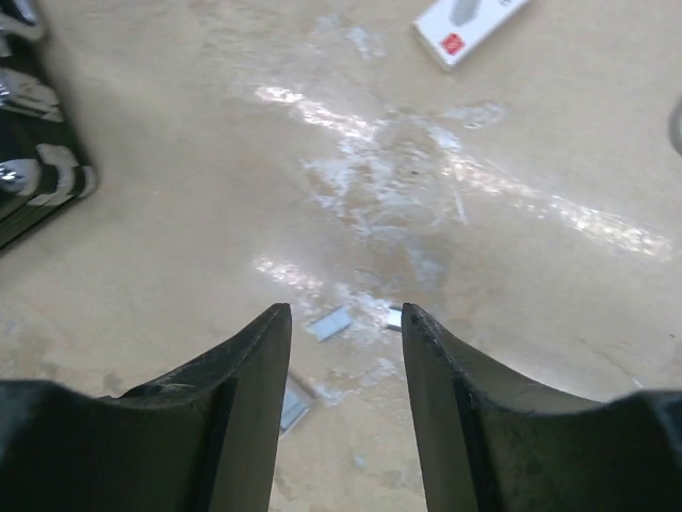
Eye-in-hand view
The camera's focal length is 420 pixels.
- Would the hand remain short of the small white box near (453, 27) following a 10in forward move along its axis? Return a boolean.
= False
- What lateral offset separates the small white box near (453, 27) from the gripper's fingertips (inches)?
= 2.1 right
